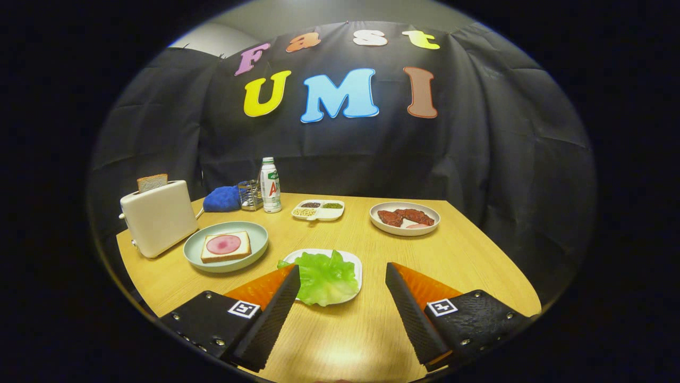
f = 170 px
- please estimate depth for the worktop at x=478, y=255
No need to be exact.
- 28 centimetres
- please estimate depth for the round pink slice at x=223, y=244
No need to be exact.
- 29 centimetres
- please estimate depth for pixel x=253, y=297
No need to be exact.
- 8 centimetres
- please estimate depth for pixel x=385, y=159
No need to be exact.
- 72 centimetres
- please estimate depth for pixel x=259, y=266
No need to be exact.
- 27 centimetres
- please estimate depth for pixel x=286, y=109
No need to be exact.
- 71 centimetres
